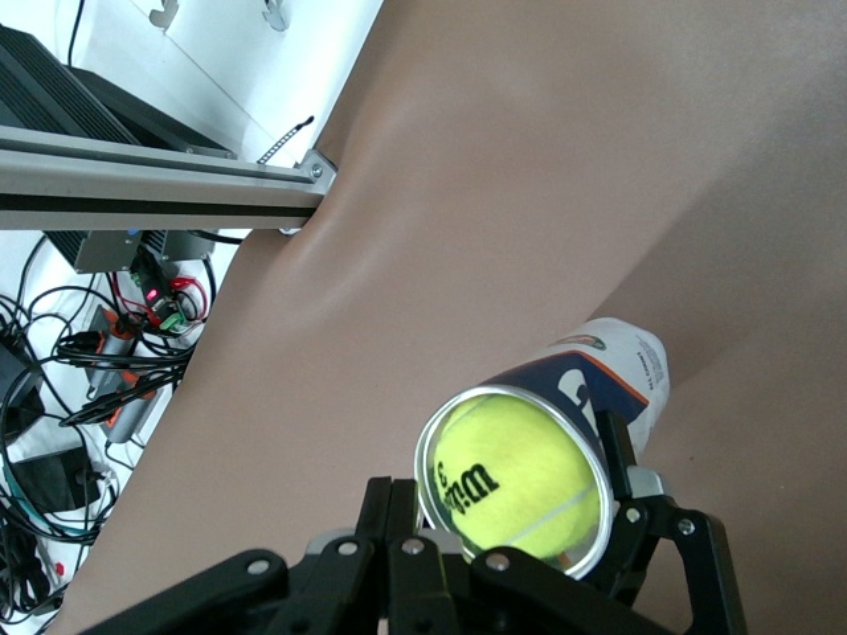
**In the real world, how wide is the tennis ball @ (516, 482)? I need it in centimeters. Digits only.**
5.1

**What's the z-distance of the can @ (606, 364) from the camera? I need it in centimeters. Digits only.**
23.3

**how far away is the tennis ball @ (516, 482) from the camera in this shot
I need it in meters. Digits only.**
0.175

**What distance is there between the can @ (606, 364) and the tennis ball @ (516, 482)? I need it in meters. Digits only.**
0.085

